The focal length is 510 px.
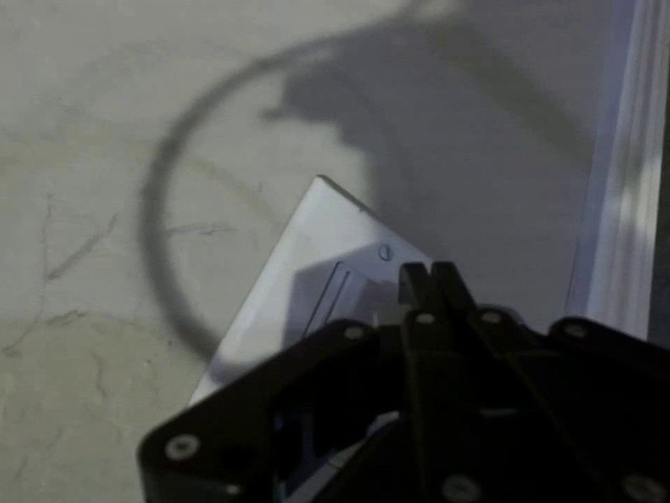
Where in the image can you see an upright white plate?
(287, 286)

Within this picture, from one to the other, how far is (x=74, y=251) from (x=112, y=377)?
4.6 centimetres

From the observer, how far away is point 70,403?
0.170 meters

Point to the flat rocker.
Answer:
(359, 297)

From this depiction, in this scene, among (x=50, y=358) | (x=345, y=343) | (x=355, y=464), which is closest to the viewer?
(x=355, y=464)

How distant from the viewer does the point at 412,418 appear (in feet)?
0.283

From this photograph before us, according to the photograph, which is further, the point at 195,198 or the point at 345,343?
the point at 195,198

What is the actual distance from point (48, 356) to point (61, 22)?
0.393 feet

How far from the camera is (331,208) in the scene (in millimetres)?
201

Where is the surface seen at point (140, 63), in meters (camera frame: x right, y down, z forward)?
(-0.073, -0.071, 0.194)

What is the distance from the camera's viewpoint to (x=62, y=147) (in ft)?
0.606

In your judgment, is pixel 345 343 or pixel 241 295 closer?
pixel 345 343

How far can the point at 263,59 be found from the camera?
20.5 centimetres

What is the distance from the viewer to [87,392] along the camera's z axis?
17.2 cm

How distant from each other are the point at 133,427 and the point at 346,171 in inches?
4.83

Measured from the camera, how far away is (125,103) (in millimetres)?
191

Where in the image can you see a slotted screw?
(384, 252)

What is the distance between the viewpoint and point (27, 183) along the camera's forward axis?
180mm

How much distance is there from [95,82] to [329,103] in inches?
3.48

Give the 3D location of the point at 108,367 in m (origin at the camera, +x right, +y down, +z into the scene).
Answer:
(-0.077, 0.039, 0.175)
